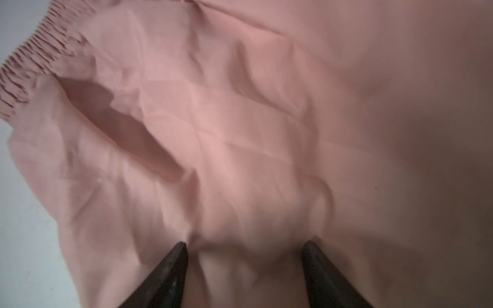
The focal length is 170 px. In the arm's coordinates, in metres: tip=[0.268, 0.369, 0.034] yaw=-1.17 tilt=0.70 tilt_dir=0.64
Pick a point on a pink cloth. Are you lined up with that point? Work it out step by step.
Pink cloth: at (244, 128)
Where the gripper would land if lowered vertically: (244, 248)
Gap right in the image ≈ 0.002 m
Gap up in the image ≈ 0.061 m
Image right, in the arm's axes = (cos(yaw), sin(yaw)) = (cos(-1.17), sin(-1.17)) = (0.390, -0.921)
Image up, in the arm's axes = (-sin(yaw), cos(yaw)) = (0.921, 0.390)
Move = gap right × image right + gap up × image up = 0.002 × (0.390, -0.921) + 0.061 × (0.921, 0.390) = (0.057, 0.022) m
Goal = tip + move = (0.268, 0.369) + (0.057, 0.022) = (0.325, 0.391) m
Length of the move = √(0.057² + 0.022²) = 0.061 m
Lined up (within 0.02 m)? 0.061 ≥ 0.02, so no
